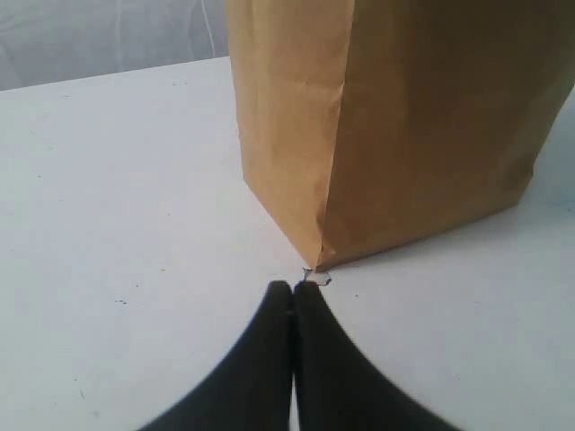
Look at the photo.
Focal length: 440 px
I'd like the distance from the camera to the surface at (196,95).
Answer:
59.7 cm
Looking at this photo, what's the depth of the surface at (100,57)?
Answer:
70.3 cm
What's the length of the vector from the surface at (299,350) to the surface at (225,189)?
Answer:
33.1 cm
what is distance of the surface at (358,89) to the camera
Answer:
24.0 cm
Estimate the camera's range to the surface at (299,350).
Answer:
8.7 cm
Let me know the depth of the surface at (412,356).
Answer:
25.9 cm
